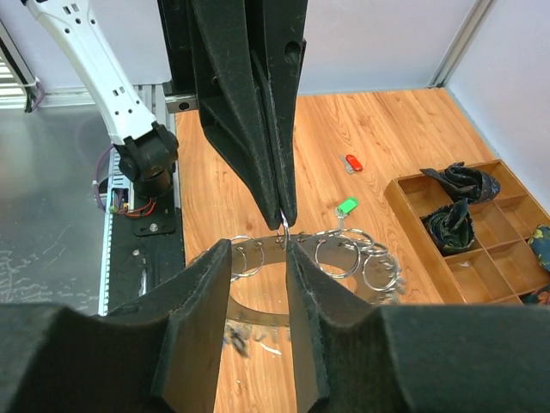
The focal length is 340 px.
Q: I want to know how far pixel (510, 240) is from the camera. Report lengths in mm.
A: 597 mm
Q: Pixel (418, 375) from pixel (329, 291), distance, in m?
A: 0.06 m
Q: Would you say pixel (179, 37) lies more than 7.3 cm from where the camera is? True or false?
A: true
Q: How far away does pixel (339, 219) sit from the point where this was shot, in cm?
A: 63 cm
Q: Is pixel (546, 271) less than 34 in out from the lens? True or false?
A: true
